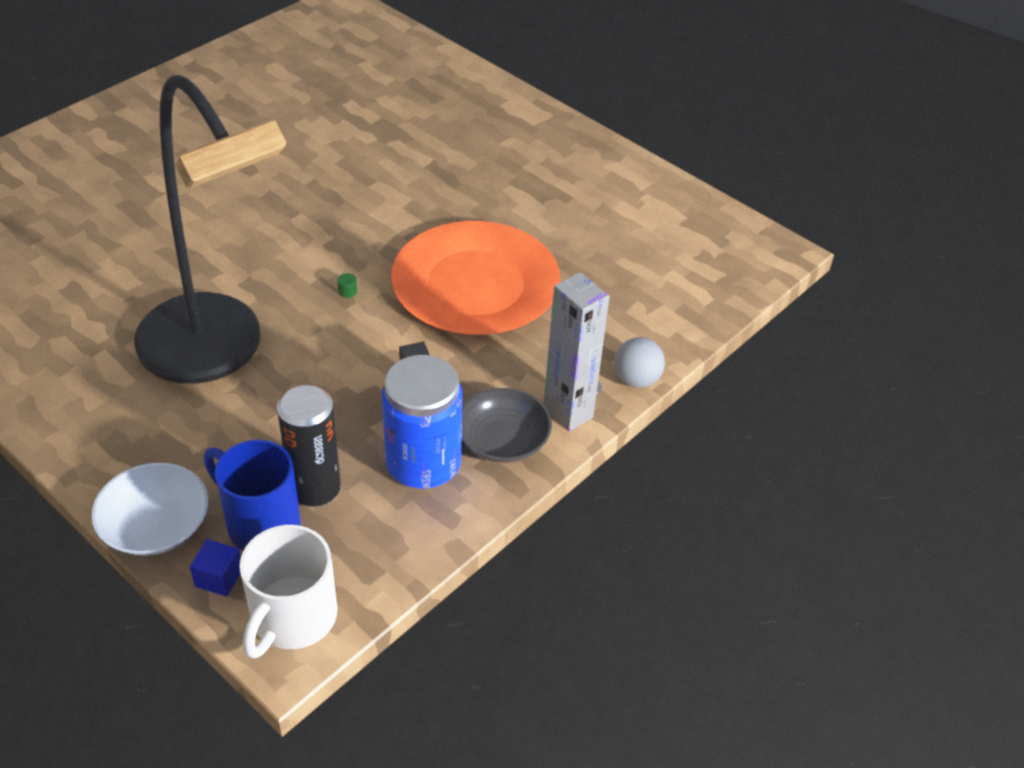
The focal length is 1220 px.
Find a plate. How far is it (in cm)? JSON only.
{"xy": [475, 277], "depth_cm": 148.9}
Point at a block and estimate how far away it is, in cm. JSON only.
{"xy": [216, 567], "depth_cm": 115.1}
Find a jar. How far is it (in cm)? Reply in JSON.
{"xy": [422, 421], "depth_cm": 118.7}
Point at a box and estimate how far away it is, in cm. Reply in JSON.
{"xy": [575, 350], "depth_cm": 124.1}
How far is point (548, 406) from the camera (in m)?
1.34
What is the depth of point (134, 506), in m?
1.23
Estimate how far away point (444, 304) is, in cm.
145.4
